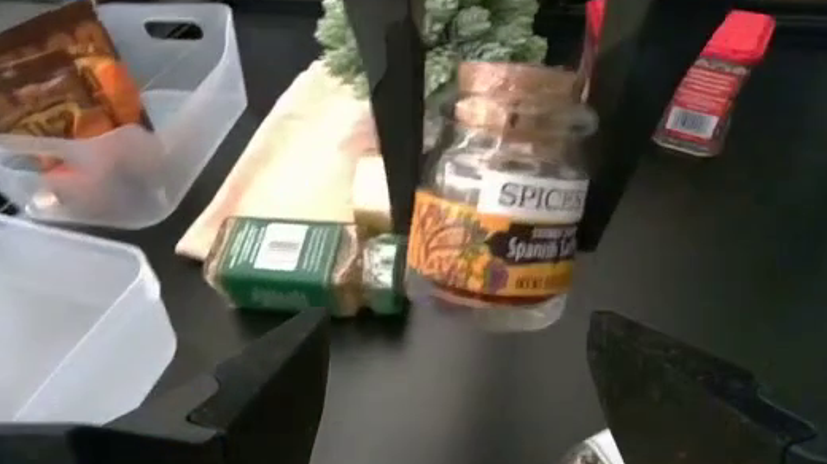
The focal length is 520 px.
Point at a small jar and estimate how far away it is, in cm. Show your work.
Position in the image: (506, 180)
Opposite edges: (478, 325), (524, 65)
Size in pixels = sqrt((524 - 478)^2 + (325 - 65)^2) = 264 px
True size ≈ 5.9 cm
Distance = focal length * true size / size in pixels = 520 * 5.9 / 264 = 11.6 cm
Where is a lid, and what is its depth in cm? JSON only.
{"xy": [738, 43], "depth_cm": 33.2}
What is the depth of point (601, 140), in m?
0.121
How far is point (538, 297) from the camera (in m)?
0.119
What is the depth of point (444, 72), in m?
0.318
